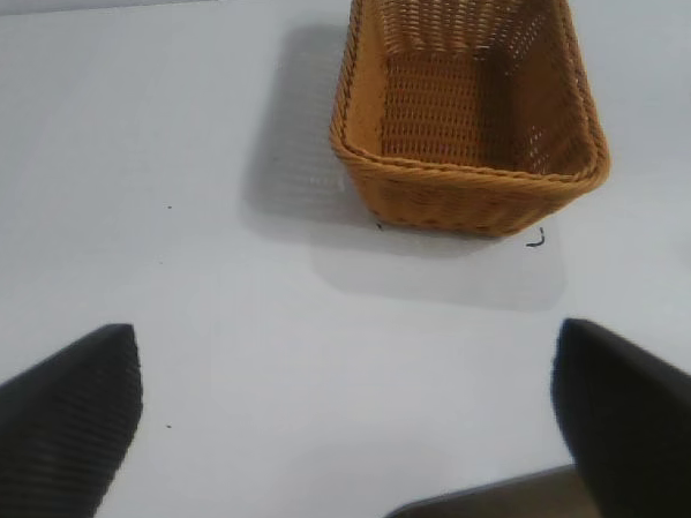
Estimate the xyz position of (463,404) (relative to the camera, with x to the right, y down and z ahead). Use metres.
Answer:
(0.086, 0.106, 0.439)

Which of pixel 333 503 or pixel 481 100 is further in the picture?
pixel 481 100

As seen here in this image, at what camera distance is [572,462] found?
41.9cm

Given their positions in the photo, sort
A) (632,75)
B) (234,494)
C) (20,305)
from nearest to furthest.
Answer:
1. (234,494)
2. (20,305)
3. (632,75)

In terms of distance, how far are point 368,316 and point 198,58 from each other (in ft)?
1.191

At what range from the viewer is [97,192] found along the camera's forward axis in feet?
1.748

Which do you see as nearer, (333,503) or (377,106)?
(333,503)

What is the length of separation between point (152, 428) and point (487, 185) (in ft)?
0.929

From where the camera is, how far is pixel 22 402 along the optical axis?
88mm

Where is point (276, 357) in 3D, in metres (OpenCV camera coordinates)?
(-0.052, 0.074, 0.452)

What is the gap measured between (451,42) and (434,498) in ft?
1.488

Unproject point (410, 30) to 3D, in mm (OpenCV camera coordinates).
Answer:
(68, -240, 619)

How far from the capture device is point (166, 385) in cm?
43.4

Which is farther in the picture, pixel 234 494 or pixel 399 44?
pixel 399 44

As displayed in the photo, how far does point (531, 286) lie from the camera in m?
0.501

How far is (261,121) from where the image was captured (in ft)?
1.963

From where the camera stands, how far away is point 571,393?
0.383ft

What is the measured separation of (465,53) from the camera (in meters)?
0.634

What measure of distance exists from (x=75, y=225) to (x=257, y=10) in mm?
356

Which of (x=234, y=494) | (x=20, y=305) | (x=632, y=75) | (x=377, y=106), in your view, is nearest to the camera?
(x=234, y=494)

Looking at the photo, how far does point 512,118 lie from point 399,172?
235 millimetres

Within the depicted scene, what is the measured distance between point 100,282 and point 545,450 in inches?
14.12

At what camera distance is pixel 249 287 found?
0.485 metres
